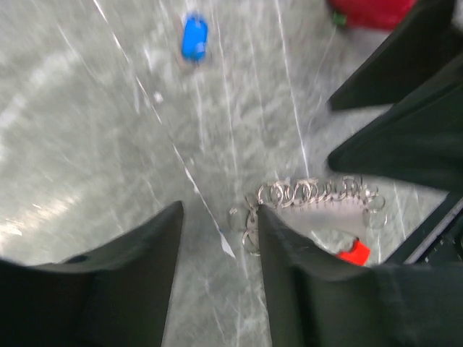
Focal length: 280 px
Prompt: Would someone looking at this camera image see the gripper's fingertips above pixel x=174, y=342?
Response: yes

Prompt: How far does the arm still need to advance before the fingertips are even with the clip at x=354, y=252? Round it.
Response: around 4 cm

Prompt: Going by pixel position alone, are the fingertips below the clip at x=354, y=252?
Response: no

